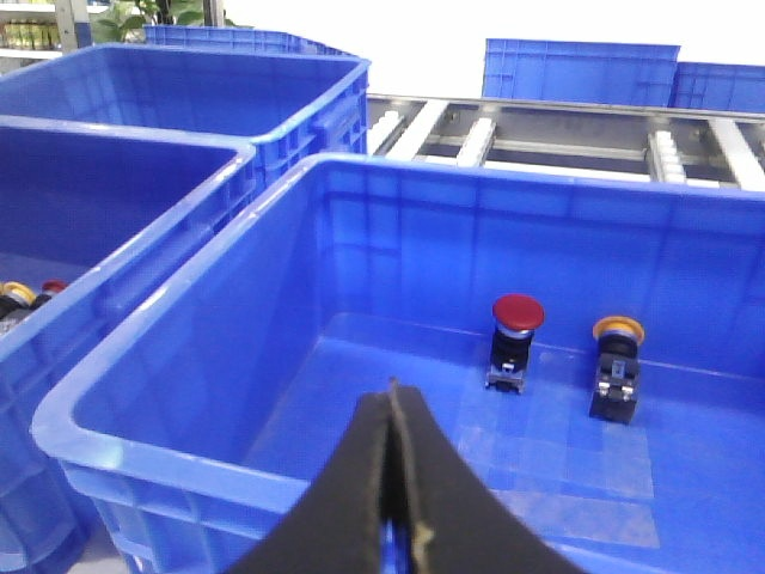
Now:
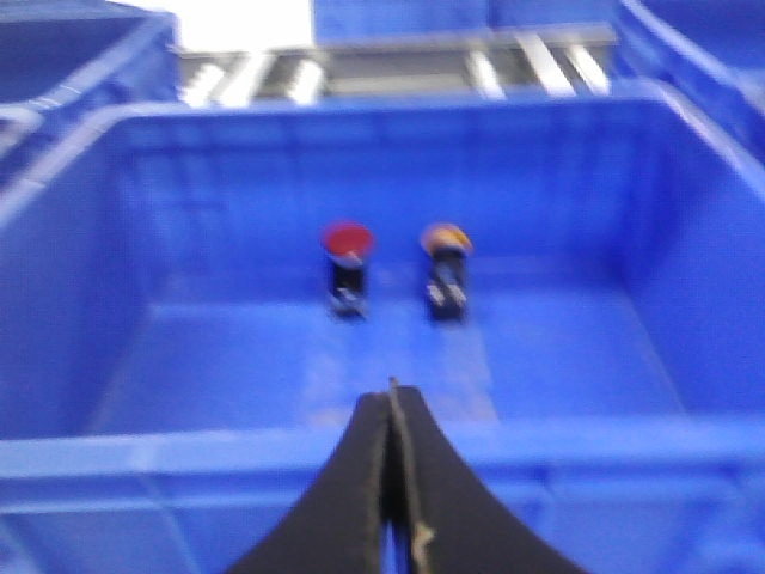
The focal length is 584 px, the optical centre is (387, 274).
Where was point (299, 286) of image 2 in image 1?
[455, 344]
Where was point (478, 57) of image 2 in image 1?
[657, 127]
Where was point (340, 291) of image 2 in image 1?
[500, 361]
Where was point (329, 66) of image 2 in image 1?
[500, 122]
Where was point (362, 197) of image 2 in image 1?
[538, 270]
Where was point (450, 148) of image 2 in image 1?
[643, 238]
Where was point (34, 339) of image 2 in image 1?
[228, 357]
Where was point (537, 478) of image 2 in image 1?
out of view
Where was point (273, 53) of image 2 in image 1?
[448, 103]
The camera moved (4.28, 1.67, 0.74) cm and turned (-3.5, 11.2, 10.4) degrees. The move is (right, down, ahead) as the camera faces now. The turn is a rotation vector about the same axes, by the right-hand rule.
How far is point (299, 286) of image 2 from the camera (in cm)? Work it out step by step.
Same point in image 1: (455, 344)
Lens distortion: small
Corrected for the turn = (455, 344) rotated by (3.5, -11.2, -10.4) degrees = (349, 305)
Shift in x = 349 - 299 = 50 px
Pixels from centre = 349 - 387 = -38 px
Depth = (focal length × move right - pixels from centre × move ahead) / shift = (584 × 4.28 - (-38) × 0.74) / 50 = (2499.52 - (-28.12)) / 50 = 2527.64 / 50 = 50.6 cm
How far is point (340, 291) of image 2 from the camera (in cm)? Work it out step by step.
Same point in image 1: (500, 361)
Lens distortion: small
Corrected for the turn = (500, 361) rotated by (3.5, -11.2, -10.4) degrees = (395, 313)
Shift in x = 395 - 340 = 55 px
Pixels from centre = 395 - 387 = 8 px
Depth = (focal length × move right - pixels from centre × move ahead) / shift = (584 × 4.28 - 8 × 0.74) / 55 = (2499.52 - 5.92) / 55 = 2493.6 / 55 = 45.3 cm
